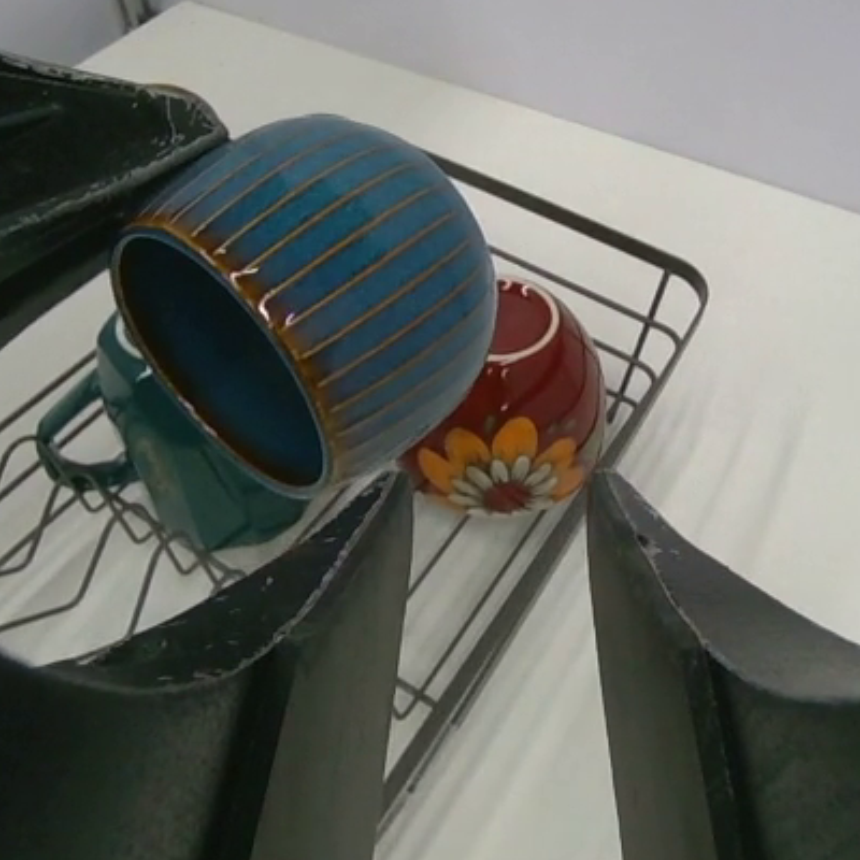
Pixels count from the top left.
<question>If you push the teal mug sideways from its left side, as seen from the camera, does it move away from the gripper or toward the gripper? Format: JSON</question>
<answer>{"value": "toward the gripper"}</answer>
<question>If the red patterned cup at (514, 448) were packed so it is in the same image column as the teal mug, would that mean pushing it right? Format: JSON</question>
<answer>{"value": "no"}</answer>
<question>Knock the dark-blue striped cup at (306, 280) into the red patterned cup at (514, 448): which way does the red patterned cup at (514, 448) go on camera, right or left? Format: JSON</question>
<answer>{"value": "right"}</answer>
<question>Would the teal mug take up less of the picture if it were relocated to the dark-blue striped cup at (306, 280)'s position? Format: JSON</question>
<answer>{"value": "no"}</answer>
